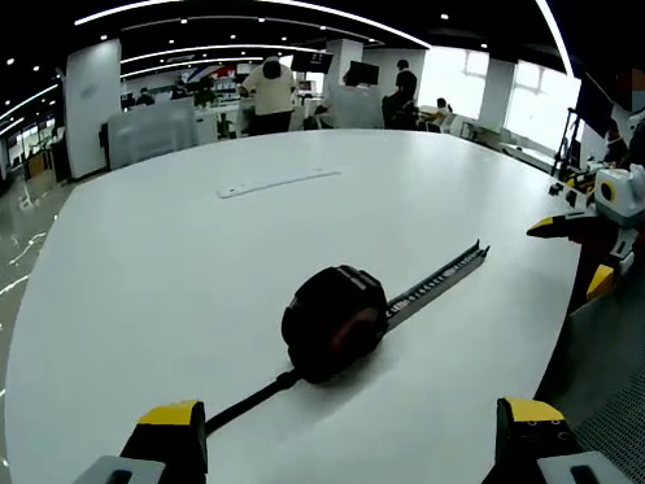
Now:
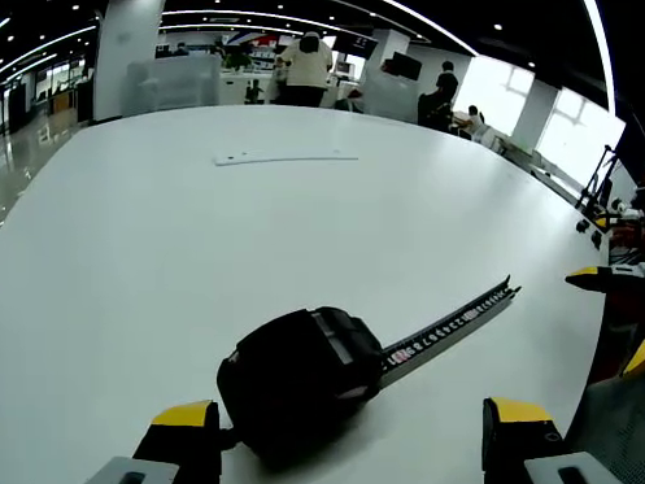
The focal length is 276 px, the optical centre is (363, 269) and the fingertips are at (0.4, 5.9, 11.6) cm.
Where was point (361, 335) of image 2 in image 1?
[367, 276]
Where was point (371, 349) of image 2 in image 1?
[375, 283]
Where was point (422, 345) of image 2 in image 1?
[415, 297]
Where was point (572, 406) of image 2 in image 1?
[554, 334]
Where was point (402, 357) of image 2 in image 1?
[401, 306]
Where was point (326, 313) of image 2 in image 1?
[344, 267]
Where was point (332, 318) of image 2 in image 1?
[348, 269]
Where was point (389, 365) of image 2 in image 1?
[393, 312]
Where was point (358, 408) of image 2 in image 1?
[377, 343]
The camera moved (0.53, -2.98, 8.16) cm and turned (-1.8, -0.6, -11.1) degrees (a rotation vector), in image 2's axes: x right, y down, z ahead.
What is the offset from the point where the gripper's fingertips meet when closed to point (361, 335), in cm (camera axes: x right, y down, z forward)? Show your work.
Same point in image 1: (367, 276)
Lens distortion: small
Corrected for the turn = (367, 276) rotated by (1.8, 0.6, 11.1) degrees = (369, 268)
Disparity in y = 268 - 335 = -67 px
Pixels from centre = 268 - 269 = -1 px
Depth = (focal length × move down - pixels from centre × move ahead) / disparity = (276 × (-2.98) - (-1) × 8.16) / (-67) = (-822.48 - (-8.16)) / (-67) = -814.32 / (-67) = 12.2 cm
Right of the camera = (x - centre x) × depth / focal length = (361 - 363) × 12.2 / 276 = -0.1 cm
Down from the camera = (y - centre y) × depth / focal length = (335 - 269) × 12.2 / 276 = 2.9 cm
From the fingertips = (right, down, depth) - fingertips = (-0.1, 2.9, 12.2) - (0.4, 5.9, 11.6) = (-0.5, -3.0, 0.6) cm
If I closed now, would that point be between the fingertips? no
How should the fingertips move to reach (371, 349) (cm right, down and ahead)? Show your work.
Same point in image 1: (375, 283)
Lens distortion: small
Corrected for the turn = (375, 283) rotated by (1.8, 0.6, 11.1) degrees = (376, 277)
Disparity in y = 277 - 349 = -72 px
Pixels from centre = 277 - 269 = 8 px
Depth = (focal length × move down - pixels from centre × move ahead) / disparity = (276 × (-2.98) - 8 × 8.16) / (-72) = (-822.48 - 65.28) / (-72) = -887.76 / (-72) = 12.3 cm
Right of the camera = (x - centre x) × depth / focal length = (371 - 363) × 12.3 / 276 = 0.4 cm
Down from the camera = (y - centre y) × depth / focal length = (349 - 269) × 12.3 / 276 = 3.6 cm
From the fingertips = (right, down, depth) - fingertips = (0.4, 3.6, 12.3) - (0.4, 5.9, 11.6) = (0.0, -2.3, 0.7) cm
If I closed now, would that point be between the fingertips? no
